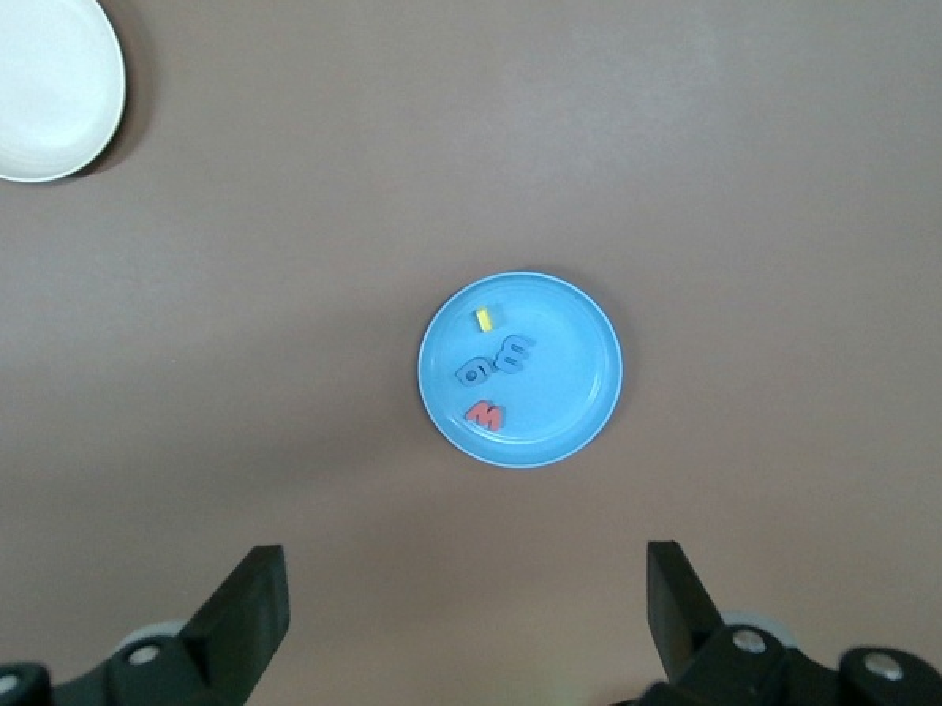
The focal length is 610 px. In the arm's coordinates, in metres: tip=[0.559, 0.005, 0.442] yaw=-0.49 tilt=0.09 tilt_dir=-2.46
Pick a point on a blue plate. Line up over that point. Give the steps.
Blue plate: pixel (522, 354)
Spot straight below the gripper: (510, 299)
Error right in the image: about 0.012 m
Error up in the image: about -0.056 m
Image right, in the arm's axes = (cos(yaw), sin(yaw)) = (cos(-0.49), sin(-0.49)) = (0.882, -0.471)
Image up, in the arm's axes = (-sin(yaw), cos(yaw)) = (0.471, 0.882)
Move = error right * image right + error up * image up = 0.012 * (0.882, -0.471) + (-0.056) * (0.471, 0.882) = (-0.016, -0.055) m
Goal = tip + move = (0.559, 0.005) + (-0.016, -0.055) = (0.543, -0.050) m
Distance to move = sqrt((-0.016)^2 + (-0.055)^2) = 0.057 m
Lined up before the move (within 0.02 m)? 0.057 >= 0.02, so no
